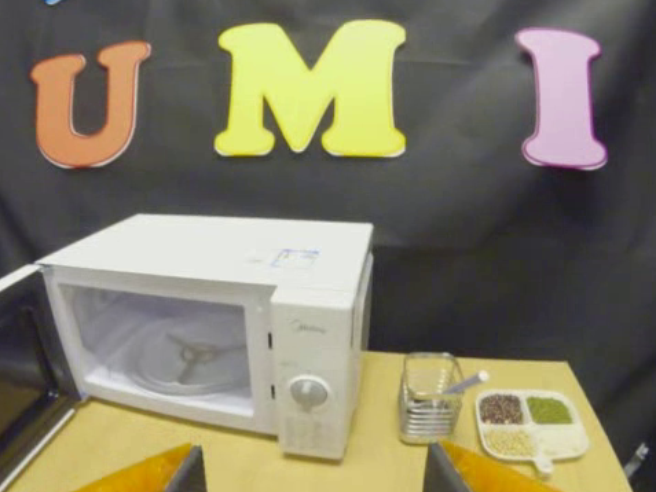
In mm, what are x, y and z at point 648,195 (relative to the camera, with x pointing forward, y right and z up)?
(712, 645, 130)

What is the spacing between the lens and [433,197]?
80.2 cm

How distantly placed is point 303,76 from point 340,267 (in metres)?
0.492

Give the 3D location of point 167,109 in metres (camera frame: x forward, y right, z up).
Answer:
(0.814, -0.320, 0.321)

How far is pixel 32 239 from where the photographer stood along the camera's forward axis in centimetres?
90.9

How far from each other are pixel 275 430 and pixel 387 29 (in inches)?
31.32

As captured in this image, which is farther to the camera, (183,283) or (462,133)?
(462,133)

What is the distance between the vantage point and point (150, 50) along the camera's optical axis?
77.8cm

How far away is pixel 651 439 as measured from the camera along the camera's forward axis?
81.4 centimetres

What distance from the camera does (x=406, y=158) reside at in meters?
0.794

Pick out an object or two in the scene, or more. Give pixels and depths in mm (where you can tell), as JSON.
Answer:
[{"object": "divided dish", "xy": [531, 423], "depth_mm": 514}, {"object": "white microwave oven", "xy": [217, 326], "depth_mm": 620}, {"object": "wire utensil holder", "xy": [431, 396]}]

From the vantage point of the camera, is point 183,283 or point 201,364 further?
point 201,364

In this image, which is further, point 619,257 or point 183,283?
point 619,257

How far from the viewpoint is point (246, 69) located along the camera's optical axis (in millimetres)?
792

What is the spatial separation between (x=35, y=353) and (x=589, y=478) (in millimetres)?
727

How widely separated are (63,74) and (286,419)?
940mm

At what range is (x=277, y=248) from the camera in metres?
0.571

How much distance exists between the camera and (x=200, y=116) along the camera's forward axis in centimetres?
81.2
